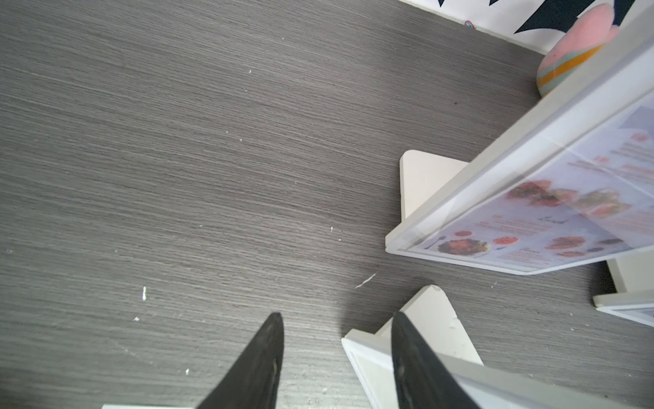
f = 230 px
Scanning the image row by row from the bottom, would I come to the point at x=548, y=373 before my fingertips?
yes
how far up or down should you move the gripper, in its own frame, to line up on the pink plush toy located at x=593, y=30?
12.7 cm up
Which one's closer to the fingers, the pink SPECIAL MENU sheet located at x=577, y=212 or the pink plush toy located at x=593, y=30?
pink SPECIAL MENU sheet
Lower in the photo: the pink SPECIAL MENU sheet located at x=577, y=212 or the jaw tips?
the jaw tips
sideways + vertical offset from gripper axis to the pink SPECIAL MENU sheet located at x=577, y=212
14.0 cm to the right, 2.2 cm up
